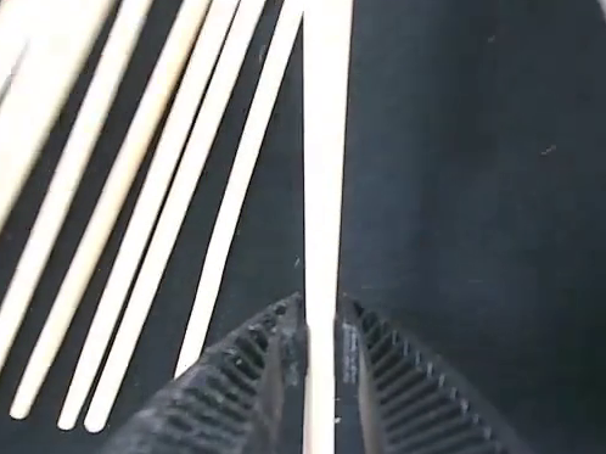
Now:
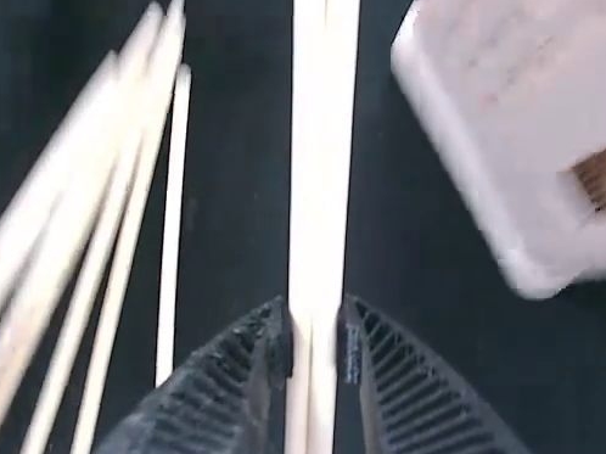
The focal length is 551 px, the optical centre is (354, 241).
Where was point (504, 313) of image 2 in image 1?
out of view
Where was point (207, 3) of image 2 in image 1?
out of view
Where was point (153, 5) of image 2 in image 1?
out of view
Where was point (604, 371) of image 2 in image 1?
out of view
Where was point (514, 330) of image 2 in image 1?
out of view
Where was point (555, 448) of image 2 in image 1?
out of view
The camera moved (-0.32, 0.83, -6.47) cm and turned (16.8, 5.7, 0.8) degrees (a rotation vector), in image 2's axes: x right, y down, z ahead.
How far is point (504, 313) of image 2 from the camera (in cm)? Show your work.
In image 1: out of view, so can't triangulate
Depth by eye ≈ 24.7 cm
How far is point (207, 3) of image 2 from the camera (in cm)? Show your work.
In image 1: out of view, so can't triangulate
Depth by eye ≈ 23.8 cm
